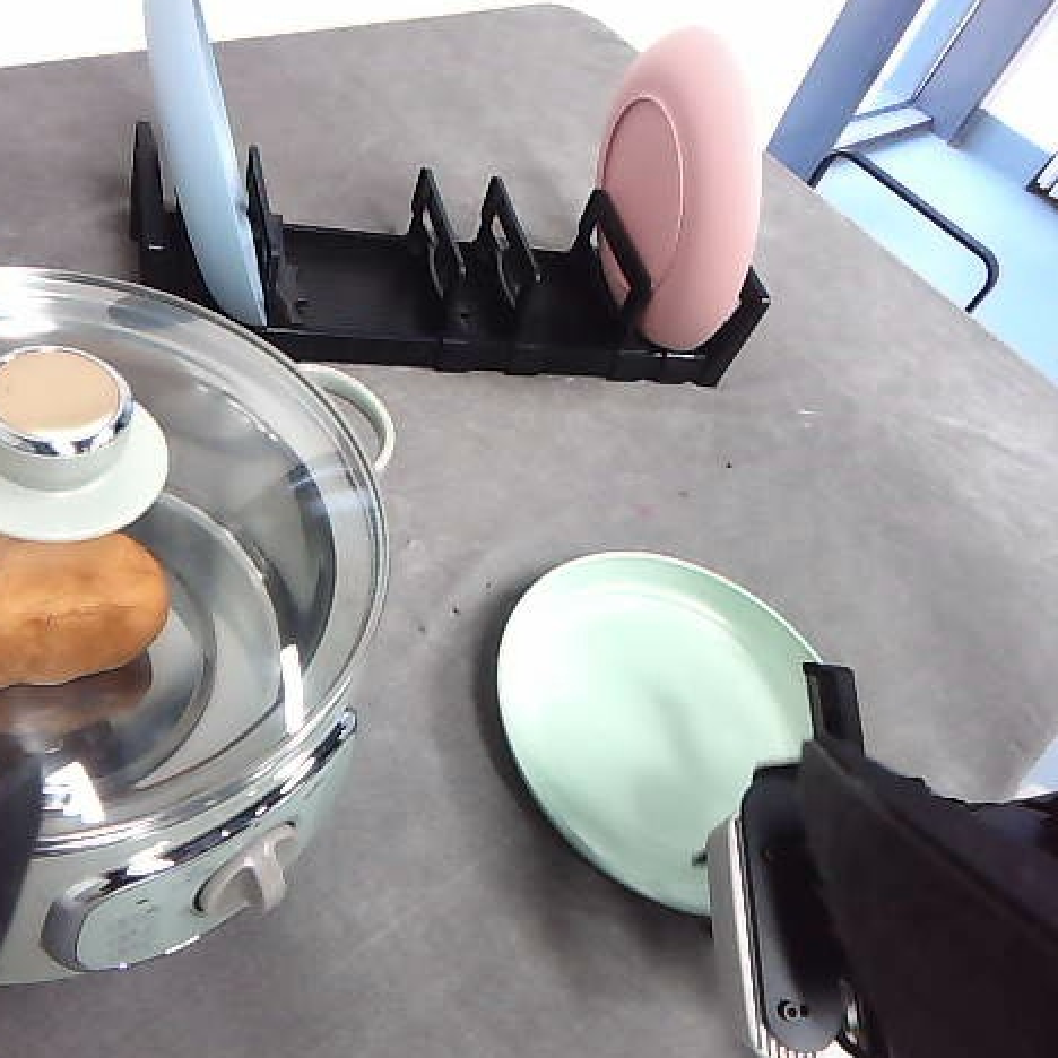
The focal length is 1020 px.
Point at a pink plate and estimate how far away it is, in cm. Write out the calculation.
Pixel: (683, 184)
Opposite edges: (679, 30), (679, 351)
Apparent size = 351 - 30 = 321 px
True size ≈ 19.7 cm
Distance from the camera = focal length × true size / apparent size = 1020 × 19.7 / 321 = 62.6 cm
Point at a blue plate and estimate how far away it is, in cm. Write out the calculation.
Pixel: (197, 139)
Opposite edges: (162, 162), (235, 145)
Apparent size = √((235 - 162)² + (162 - 145)²) = 75 px
True size ≈ 3.7 cm
Distance from the camera = focal length × true size / apparent size = 1020 × 3.7 / 75 = 50.3 cm
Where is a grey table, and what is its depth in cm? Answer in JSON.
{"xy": [950, 432], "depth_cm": 80.2}
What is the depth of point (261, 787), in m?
0.333
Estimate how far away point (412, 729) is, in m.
0.507
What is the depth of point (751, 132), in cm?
59.7
